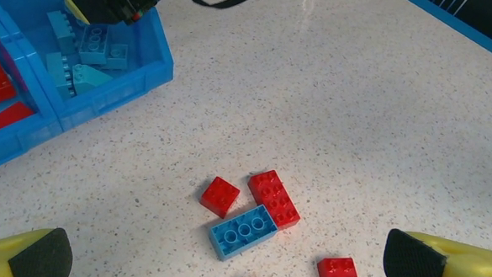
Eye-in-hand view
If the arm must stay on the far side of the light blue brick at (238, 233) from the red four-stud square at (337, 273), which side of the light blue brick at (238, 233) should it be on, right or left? left
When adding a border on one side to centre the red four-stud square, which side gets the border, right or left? right
